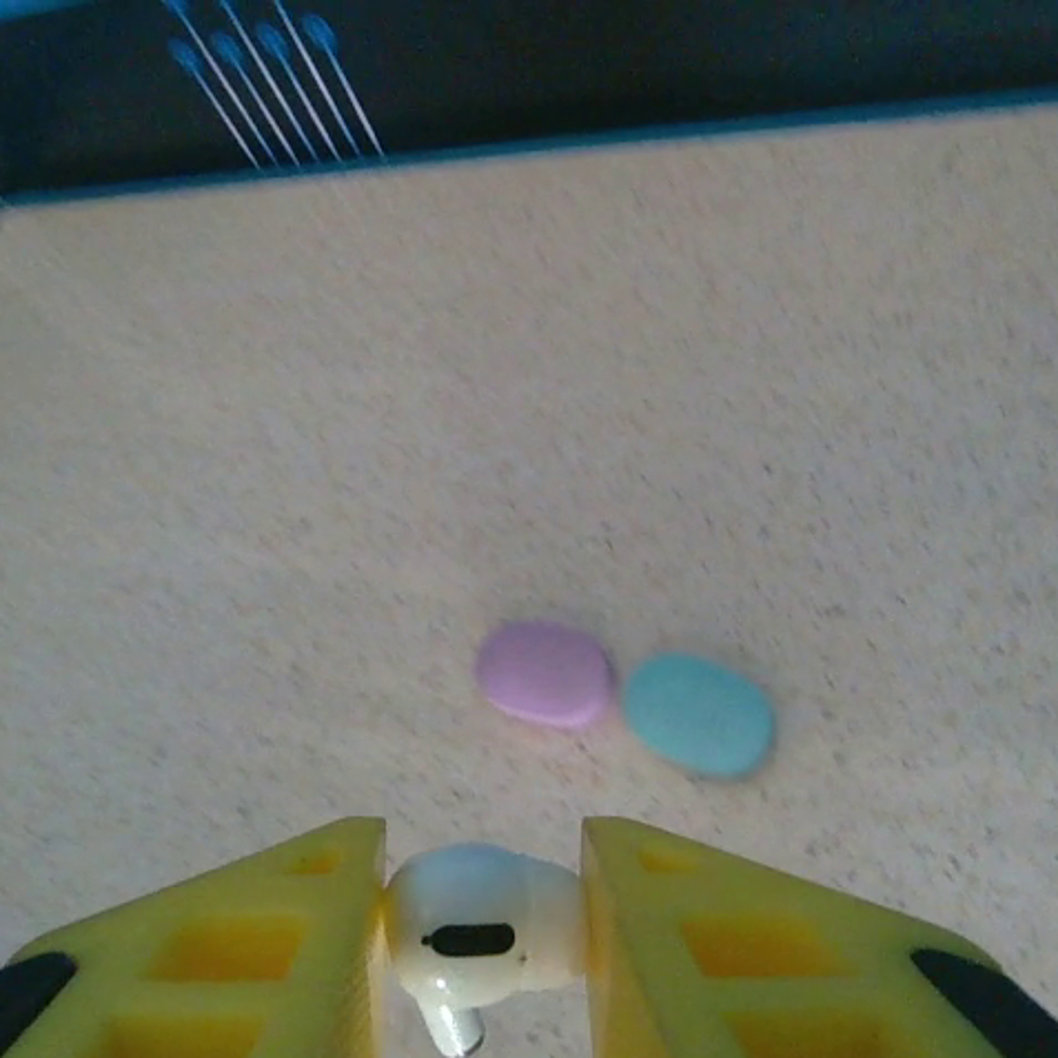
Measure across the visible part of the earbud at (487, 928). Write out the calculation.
Actual span ≈ 1.6 cm
Opposite edges: (443, 851), (524, 991)
Apparent span = sqrt((524 - 443)^2 + (991 - 851)^2) = 162 px
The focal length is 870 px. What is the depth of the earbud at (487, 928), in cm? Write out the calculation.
Distance = focal length * actual span / apparent span = 870 * 1.6 / 162 = 8.6 cm
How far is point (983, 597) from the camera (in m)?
0.342
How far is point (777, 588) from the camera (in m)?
0.373
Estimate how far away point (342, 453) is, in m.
0.493
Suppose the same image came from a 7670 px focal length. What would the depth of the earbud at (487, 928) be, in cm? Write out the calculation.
Distance = focal length * actual span / apparent span = 7670 * 1.6 / 162 = 75.8 cm
